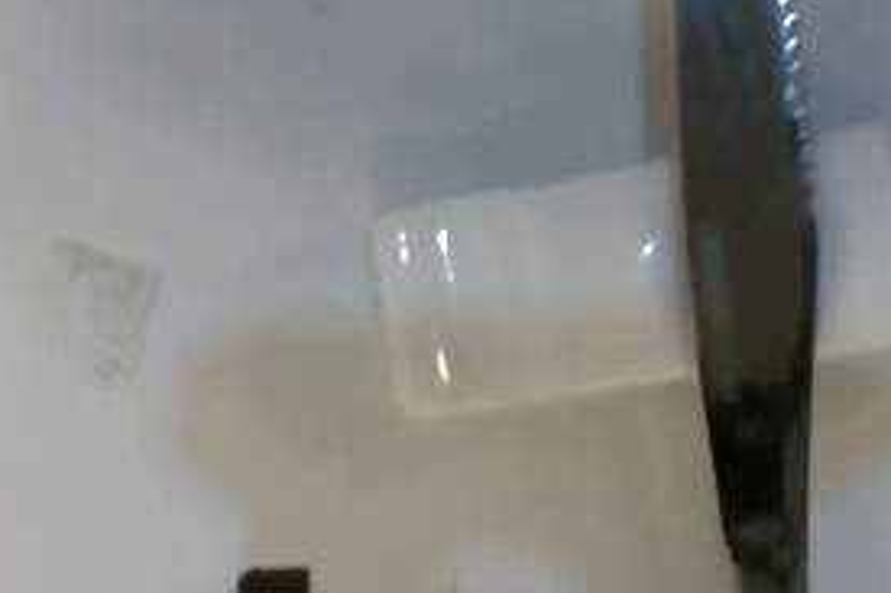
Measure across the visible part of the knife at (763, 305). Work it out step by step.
True span ≈ 1.6 cm
Edge pixels: (696, 310), (816, 302)
Apparent span = √((816 − 696)² + (310 − 302)²) = 120 px
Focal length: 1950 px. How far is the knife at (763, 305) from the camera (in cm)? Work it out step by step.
Distance = focal length × true span / apparent span = 1950 × 1.6 / 120 = 26.0 cm
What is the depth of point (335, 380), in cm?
29.3
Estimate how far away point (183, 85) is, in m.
0.30
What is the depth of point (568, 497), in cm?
28.3
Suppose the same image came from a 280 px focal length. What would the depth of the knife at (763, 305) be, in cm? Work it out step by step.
Distance = focal length × true span / apparent span = 280 × 1.6 / 120 = 3.7 cm
